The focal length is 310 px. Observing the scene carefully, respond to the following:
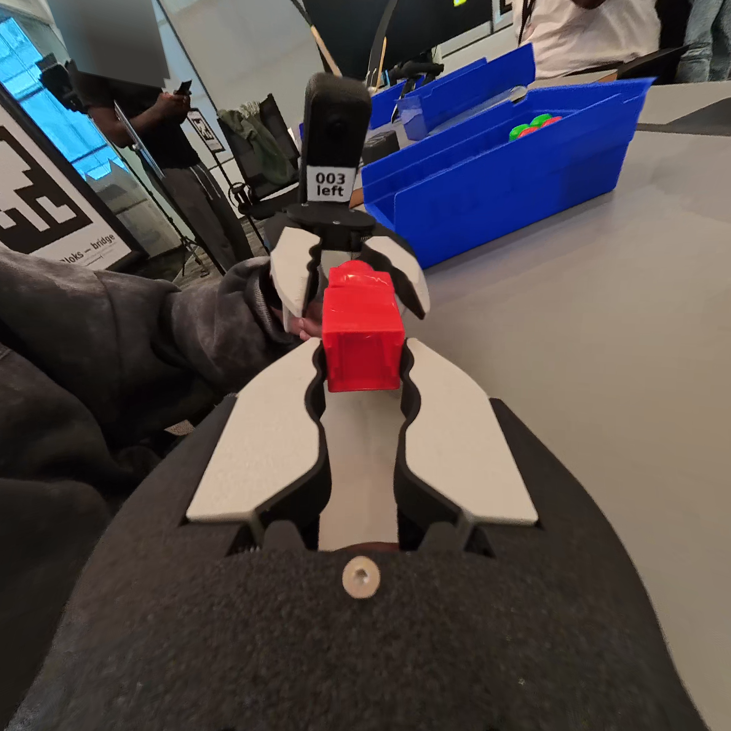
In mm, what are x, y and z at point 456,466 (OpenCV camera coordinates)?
(21, 24, 72)

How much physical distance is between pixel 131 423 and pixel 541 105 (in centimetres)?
70.8

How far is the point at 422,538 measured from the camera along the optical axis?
0.596 feet

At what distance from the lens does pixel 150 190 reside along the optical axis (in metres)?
3.60

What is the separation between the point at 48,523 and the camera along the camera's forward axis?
9.00 inches

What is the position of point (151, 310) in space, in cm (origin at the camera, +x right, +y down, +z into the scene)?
(-25.8, -6.6, 37.0)

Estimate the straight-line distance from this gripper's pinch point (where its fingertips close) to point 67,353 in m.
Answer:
0.33

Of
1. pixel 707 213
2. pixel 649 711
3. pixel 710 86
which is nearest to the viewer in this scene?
pixel 649 711

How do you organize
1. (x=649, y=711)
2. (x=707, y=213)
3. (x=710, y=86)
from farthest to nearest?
(x=710, y=86), (x=707, y=213), (x=649, y=711)

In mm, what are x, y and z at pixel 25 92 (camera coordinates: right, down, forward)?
(-3756, -3020, 3390)

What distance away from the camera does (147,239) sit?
4023 millimetres

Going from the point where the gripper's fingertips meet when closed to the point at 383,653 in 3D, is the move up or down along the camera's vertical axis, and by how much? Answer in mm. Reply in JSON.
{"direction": "down", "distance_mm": 49}

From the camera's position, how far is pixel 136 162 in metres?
3.35

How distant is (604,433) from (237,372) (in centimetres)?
34.9

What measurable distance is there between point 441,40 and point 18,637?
4.50 meters

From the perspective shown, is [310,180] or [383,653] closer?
[383,653]

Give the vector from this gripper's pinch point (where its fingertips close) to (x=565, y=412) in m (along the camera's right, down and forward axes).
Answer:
(0.135, 0.041, 0.063)

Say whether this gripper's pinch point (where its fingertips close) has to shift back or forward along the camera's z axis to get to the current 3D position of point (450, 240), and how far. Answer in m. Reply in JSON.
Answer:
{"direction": "forward", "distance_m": 0.238}

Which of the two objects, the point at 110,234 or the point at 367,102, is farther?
the point at 110,234

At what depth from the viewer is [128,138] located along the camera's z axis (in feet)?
5.37

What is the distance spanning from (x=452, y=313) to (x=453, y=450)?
0.27 meters

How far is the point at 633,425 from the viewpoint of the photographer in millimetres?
187

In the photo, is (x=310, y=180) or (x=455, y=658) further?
(x=310, y=180)

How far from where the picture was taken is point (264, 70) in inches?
151.19

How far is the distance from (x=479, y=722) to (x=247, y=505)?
0.159ft

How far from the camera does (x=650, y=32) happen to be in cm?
91.3

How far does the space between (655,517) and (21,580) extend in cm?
38.0
